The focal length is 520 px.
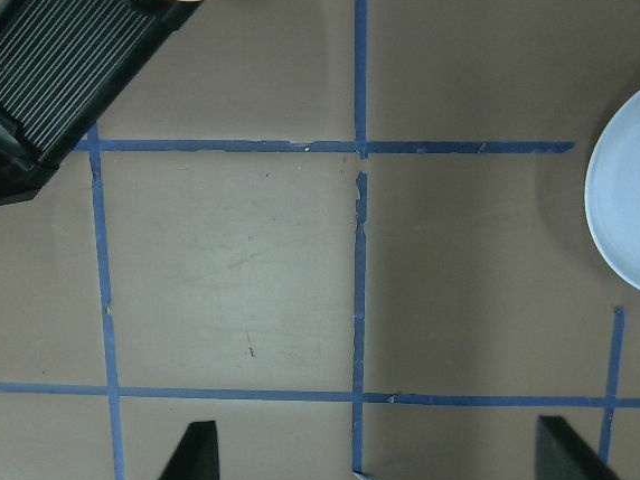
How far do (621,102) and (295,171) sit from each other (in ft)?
0.93

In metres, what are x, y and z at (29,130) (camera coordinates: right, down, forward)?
(-0.251, -0.095, 0.455)

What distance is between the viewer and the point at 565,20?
426 millimetres

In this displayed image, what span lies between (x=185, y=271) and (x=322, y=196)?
0.15m

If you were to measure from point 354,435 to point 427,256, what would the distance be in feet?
0.63

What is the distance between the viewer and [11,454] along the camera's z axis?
53.4 centimetres

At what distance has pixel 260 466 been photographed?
52.0cm

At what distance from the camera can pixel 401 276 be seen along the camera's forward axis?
18.68 inches

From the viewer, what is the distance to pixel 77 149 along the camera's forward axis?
18.41 inches

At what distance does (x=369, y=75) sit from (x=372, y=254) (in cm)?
15.6

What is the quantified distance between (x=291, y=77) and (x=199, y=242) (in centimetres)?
16.8

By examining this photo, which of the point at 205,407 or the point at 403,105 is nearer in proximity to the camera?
the point at 403,105

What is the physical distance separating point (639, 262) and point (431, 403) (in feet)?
0.74

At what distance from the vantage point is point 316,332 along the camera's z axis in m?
0.49

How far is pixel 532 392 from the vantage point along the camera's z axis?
1.604ft

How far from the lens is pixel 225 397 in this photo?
19.99 inches

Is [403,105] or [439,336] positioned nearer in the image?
[403,105]

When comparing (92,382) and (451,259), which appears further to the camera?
(92,382)

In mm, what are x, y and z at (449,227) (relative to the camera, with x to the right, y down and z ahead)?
(116, -11, 464)

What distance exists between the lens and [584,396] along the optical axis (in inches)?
19.15

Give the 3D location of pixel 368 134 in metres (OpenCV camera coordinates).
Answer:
(0.042, -0.092, 0.452)
